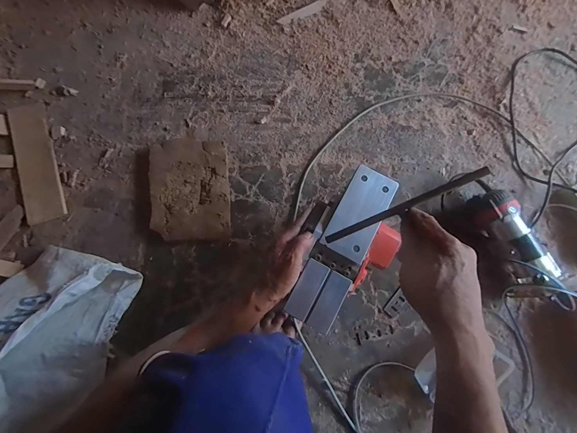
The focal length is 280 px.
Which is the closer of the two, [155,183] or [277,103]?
[155,183]

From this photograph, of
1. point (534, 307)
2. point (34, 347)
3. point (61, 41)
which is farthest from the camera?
point (61, 41)

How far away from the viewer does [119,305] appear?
1.699ft

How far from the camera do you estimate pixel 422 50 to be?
2.398 ft

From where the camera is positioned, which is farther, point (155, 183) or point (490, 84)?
point (490, 84)

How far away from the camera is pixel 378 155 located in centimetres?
65.6

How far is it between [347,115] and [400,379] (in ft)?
1.909

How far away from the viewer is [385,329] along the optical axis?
0.569 meters

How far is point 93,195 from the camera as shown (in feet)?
2.072

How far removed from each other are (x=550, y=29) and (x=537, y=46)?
7.0cm

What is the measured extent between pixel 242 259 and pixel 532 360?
0.600 m

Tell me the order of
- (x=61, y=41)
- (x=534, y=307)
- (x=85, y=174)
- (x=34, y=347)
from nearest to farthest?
(x=34, y=347) → (x=534, y=307) → (x=85, y=174) → (x=61, y=41)

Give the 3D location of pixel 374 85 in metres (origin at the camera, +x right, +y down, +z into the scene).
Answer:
(0.214, -0.329, 0.713)

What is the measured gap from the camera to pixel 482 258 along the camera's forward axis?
22.74 inches

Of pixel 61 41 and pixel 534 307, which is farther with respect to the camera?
pixel 61 41

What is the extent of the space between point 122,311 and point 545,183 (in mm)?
904

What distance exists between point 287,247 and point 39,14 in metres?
0.925

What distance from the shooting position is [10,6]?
74.1 centimetres

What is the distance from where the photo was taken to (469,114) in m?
0.686

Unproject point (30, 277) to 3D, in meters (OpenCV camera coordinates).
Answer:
(-0.475, 0.113, 0.524)

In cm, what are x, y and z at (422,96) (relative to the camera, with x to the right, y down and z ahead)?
(33.2, -29.5, 70.2)

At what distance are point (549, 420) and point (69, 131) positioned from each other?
1.165m

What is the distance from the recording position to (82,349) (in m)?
0.493
